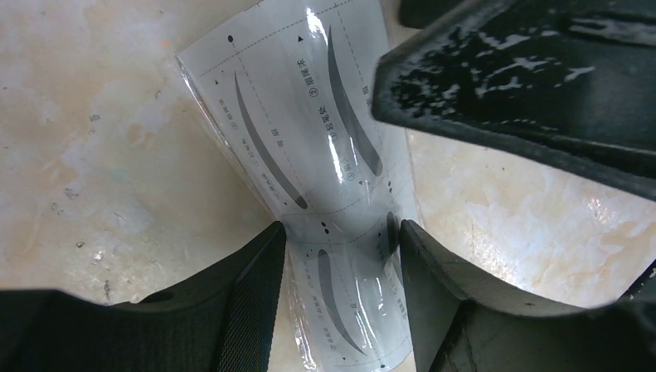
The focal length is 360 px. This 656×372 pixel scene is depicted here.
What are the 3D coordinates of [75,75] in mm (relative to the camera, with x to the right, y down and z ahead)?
(-84, -37, 122)

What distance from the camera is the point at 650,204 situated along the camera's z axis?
0.711ft

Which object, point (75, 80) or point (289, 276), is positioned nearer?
point (75, 80)

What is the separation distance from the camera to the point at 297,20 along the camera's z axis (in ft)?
0.356

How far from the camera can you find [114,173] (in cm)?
13.2

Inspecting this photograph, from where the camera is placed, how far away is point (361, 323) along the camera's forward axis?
0.486ft

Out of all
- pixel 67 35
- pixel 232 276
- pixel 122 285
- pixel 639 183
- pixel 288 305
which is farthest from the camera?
pixel 288 305

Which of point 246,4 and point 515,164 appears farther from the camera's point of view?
point 515,164

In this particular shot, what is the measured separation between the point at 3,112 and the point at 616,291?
0.327m

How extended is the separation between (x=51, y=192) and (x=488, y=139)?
14.1 cm

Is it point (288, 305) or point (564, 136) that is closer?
point (564, 136)

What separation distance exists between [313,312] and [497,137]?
4.37 inches

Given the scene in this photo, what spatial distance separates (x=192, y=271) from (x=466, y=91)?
0.127 metres

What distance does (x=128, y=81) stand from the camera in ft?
0.415

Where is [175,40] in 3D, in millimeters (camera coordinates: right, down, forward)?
(-54, -51, 127)

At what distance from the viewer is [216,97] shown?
128mm

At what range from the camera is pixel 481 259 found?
189mm

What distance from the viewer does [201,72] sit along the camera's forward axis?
0.421 ft

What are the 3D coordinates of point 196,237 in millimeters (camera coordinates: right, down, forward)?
(-52, 20, 145)

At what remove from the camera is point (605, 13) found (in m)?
0.052

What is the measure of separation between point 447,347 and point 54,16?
15.1 cm

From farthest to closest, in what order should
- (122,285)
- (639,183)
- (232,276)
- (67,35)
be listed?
1. (122,285)
2. (67,35)
3. (232,276)
4. (639,183)
